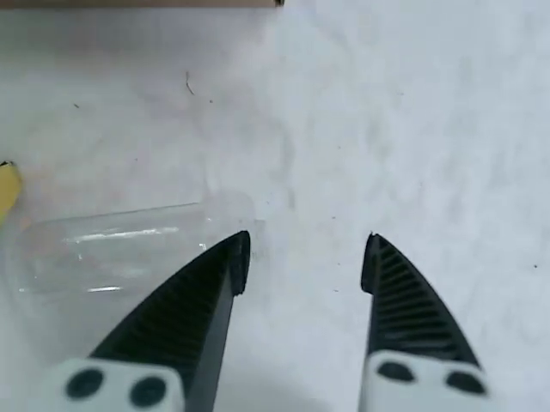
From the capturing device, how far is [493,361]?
216 millimetres

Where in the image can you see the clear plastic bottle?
(112, 249)

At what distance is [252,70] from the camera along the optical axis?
17.1 cm

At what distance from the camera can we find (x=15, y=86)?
0.577 ft

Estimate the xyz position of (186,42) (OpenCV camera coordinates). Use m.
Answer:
(-0.042, -0.071, 0.168)

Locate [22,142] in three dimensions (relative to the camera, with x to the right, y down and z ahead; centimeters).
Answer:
(-12.4, -3.0, 18.5)

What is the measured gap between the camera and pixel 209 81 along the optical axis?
17.3 centimetres

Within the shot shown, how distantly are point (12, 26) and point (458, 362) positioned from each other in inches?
8.31

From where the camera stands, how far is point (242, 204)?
0.629 feet

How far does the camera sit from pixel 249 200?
7.52 inches

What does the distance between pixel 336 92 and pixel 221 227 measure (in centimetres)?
8.6

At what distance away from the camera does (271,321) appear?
21.5 centimetres

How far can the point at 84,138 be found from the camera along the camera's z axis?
184 millimetres

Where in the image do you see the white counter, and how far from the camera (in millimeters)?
(430,103), 171 millimeters

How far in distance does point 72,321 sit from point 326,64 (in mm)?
195

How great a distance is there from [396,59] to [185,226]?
0.126m
